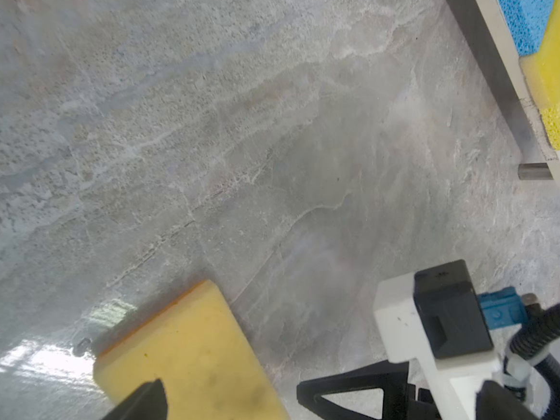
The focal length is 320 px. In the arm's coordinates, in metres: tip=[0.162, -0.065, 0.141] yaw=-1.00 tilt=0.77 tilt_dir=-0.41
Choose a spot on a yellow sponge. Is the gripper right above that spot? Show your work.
Yellow sponge: at (190, 348)
Going straight down, the gripper lands at: (186, 297)
Offset right in the image ≈ 0.000 m
Offset up in the image ≈ -0.027 m
Image right, in the arm's axes = (cos(yaw), sin(yaw)) = (cos(-1.00), sin(-1.00)) = (0.540, -0.841)
Image up, in the arm's axes = (-sin(yaw), cos(yaw)) = (0.841, 0.540)
Move = offset right · image right + offset up · image up = 0.000 · (0.540, -0.841) + (-0.027) · (0.841, 0.540) = (-0.023, -0.015) m
Target = tip + move = (0.162, -0.065) + (-0.023, -0.015) = (0.139, -0.080) m
Distance to move = √((-0.023)² + (-0.015)²) = 0.027 m
Lined up (within 0.02 m)? 0.027 ≥ 0.02, so no
